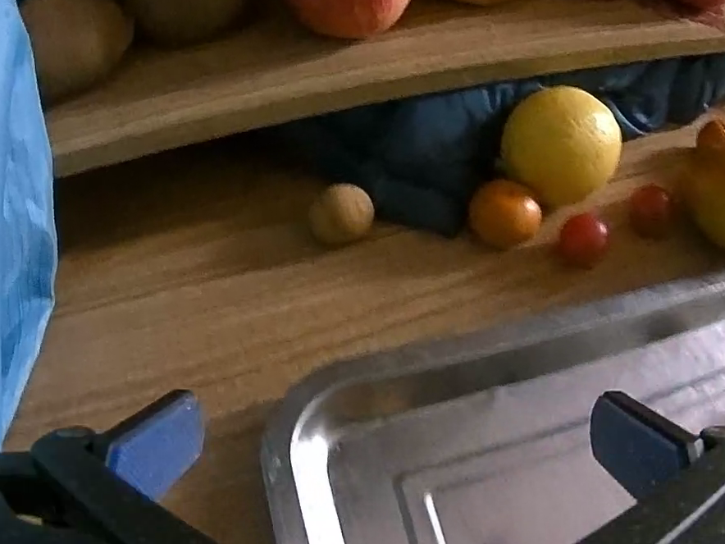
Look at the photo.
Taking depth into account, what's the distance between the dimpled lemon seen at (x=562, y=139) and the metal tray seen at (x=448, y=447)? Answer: ~14.3cm
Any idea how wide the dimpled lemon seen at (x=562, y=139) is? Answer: ~5.5cm
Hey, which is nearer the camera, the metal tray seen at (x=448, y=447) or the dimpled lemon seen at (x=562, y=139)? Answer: the metal tray
